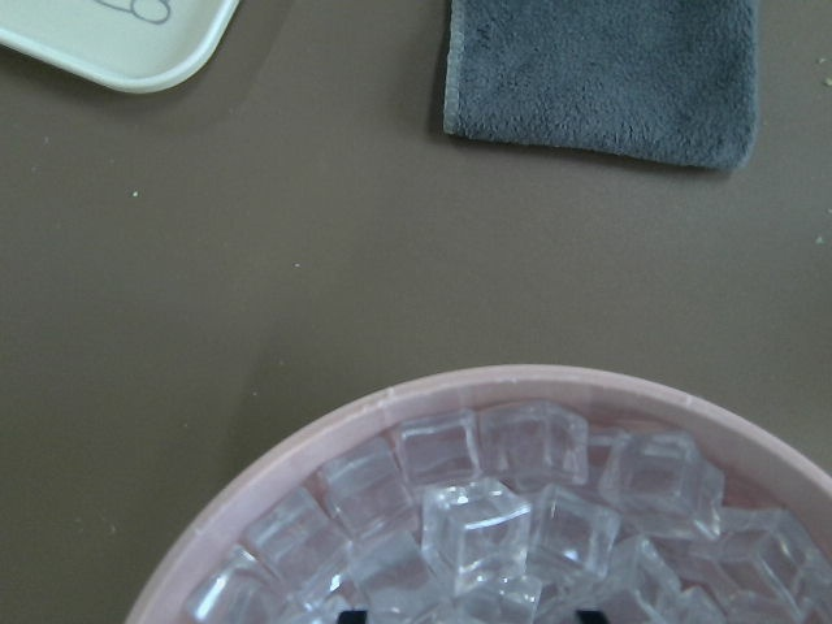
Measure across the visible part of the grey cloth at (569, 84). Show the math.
Actual span ≈ 12.0 cm
Endpoints: (446, 84), (755, 84)
Apparent span = 755 - 446 = 309 px
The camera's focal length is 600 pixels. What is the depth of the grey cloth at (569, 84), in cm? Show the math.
Depth = focal length * actual span / apparent span = 600 * 12.0 / 309 = 23.3 cm
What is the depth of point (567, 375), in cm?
17.9
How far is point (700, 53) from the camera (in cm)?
23.9
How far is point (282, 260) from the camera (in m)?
0.246
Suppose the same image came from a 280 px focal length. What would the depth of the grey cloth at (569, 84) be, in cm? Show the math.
Depth = focal length * actual span / apparent span = 280 * 12.0 / 309 = 10.9 cm
